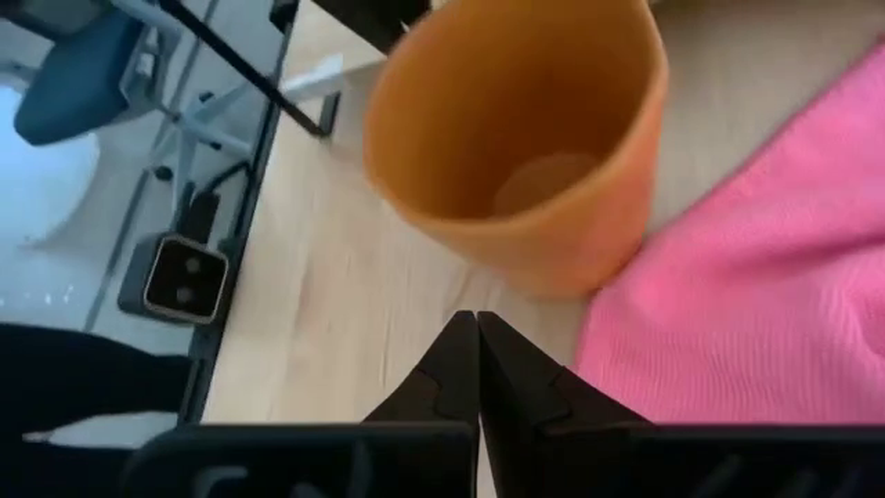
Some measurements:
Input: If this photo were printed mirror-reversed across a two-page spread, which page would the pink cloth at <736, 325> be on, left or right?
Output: left
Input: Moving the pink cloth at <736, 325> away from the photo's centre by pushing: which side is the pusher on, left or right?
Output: left
